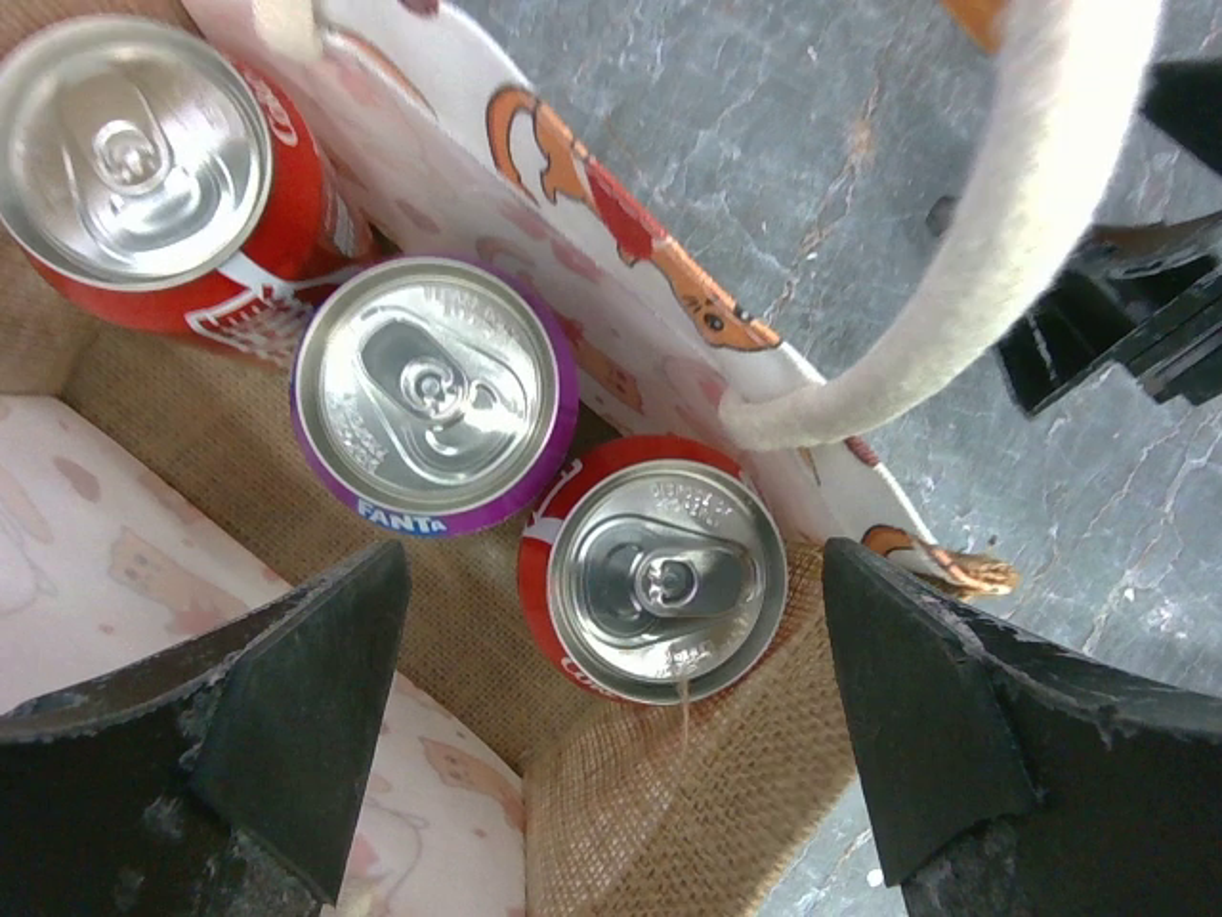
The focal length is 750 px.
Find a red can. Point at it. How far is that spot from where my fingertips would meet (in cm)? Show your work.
Where the fingertips would meet: at (610, 553), depth ≈ 14.9 cm
Red can: at (172, 199), depth ≈ 14.8 cm
Forward = object depth - fingertip depth = 14.8 - 14.9 = -0.1 cm
Right of the fingertips ≈ -8.8 cm
Down from the fingertips ≈ -7.1 cm
Straight-line distance = √(forward² + right² + down²) = √((-0.1)² + (-8.8)² + (-7.1)²) = 11.3 cm
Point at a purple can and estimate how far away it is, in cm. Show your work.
Pixel: (434, 373)
Edge pixels: (293, 397), (577, 397)
Span in pixels = 577 - 293 = 284 px
Physical span ≈ 5.8 cm
Distance from the camera = focal length × physical span / span in pixels = 750 × 5.8 / 284 = 15.3 cm
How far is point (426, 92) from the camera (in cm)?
14.0
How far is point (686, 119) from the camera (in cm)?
28.0
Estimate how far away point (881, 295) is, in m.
0.29
